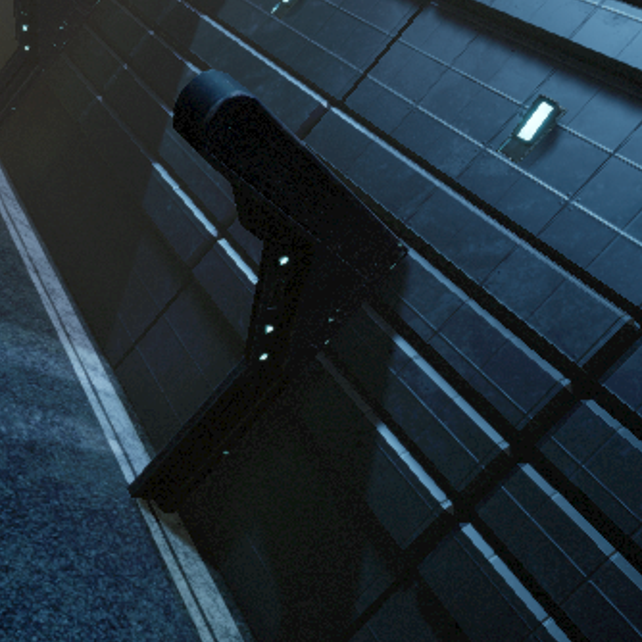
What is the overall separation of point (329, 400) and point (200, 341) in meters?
2.90

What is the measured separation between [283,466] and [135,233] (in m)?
5.88

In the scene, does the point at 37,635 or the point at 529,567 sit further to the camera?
the point at 529,567

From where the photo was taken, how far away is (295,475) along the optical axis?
8241 millimetres

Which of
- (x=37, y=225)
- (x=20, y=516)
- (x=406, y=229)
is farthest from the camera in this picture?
(x=37, y=225)

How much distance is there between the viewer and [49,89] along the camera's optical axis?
51.8 ft

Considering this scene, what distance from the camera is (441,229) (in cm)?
800

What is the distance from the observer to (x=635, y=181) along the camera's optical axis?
706 cm

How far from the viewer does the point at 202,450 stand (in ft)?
28.1

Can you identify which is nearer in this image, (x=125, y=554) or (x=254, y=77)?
(x=125, y=554)

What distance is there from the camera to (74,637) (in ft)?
19.6

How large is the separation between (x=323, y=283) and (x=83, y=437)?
413cm

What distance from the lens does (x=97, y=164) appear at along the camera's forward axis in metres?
13.4

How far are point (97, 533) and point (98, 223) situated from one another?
7.16m

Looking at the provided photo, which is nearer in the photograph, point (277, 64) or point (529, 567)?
point (529, 567)

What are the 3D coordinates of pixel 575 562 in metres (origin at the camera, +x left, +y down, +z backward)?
(-2.49, 2.35, -5.98)

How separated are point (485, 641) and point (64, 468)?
536 centimetres

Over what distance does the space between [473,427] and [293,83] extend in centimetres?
675

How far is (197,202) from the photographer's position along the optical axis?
1119cm

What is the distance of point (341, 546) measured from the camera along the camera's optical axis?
7569mm

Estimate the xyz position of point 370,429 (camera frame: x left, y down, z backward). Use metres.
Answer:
(-0.62, 1.34, -7.63)

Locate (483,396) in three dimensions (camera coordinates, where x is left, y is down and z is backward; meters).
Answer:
(-1.86, 0.86, -7.00)

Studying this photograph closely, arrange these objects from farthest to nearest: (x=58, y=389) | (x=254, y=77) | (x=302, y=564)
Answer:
1. (x=254, y=77)
2. (x=58, y=389)
3. (x=302, y=564)
